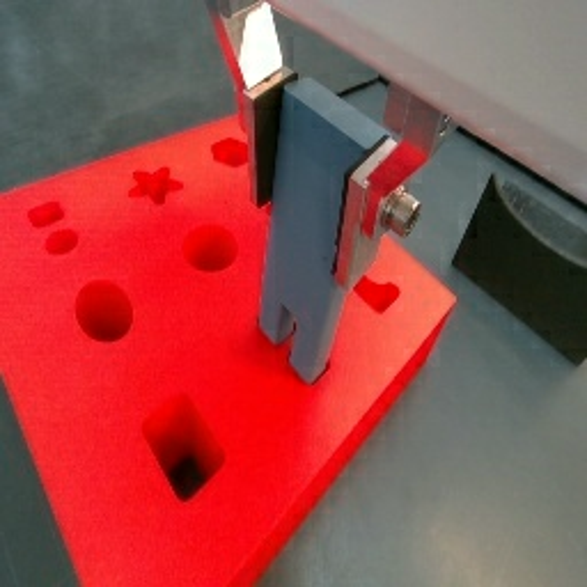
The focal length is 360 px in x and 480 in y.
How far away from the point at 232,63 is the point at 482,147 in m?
0.483

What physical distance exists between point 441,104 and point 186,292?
0.525 feet

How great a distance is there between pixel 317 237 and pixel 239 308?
0.245 feet

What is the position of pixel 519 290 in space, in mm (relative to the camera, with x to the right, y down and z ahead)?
(196, -4, 299)

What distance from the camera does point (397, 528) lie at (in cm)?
19.5

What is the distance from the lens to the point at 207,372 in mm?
176

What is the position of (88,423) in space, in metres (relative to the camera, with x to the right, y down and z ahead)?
(-0.085, 0.041, 0.153)

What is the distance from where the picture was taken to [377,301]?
23.7cm

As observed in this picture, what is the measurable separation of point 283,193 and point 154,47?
0.967ft

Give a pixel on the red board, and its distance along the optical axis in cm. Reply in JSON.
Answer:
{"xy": [138, 494], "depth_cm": 14.0}

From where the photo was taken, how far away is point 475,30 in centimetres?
6.3

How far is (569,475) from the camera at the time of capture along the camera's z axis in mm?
228

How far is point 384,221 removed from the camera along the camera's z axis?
0.111 meters

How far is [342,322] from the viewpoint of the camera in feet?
0.676

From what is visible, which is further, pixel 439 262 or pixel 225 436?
pixel 439 262

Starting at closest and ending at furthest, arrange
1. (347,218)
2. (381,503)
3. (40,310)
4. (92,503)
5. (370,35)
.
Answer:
(370,35), (347,218), (92,503), (40,310), (381,503)

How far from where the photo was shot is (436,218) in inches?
14.83

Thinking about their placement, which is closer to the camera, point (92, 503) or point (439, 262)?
point (92, 503)
